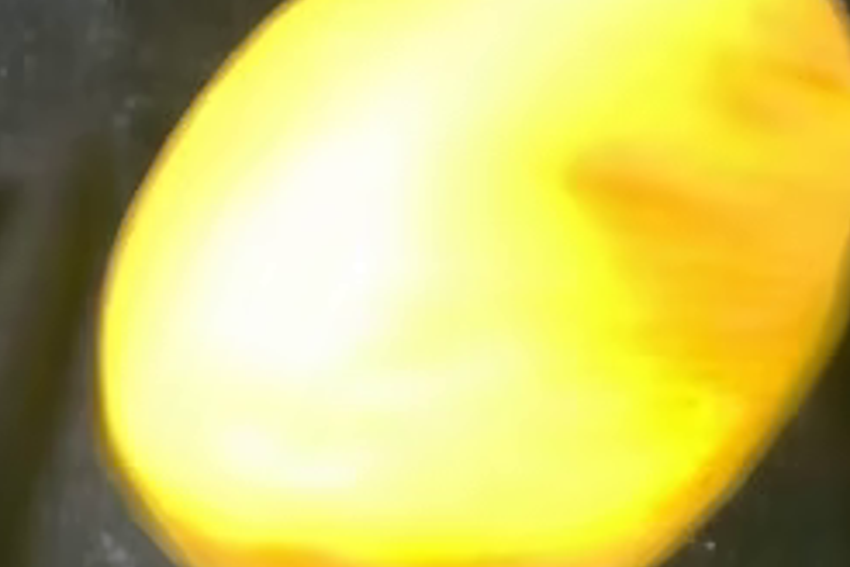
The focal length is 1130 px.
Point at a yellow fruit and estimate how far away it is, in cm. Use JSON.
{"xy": [488, 274], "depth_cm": 8.5}
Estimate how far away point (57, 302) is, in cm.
10.5
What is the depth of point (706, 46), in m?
0.087
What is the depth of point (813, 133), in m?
0.090
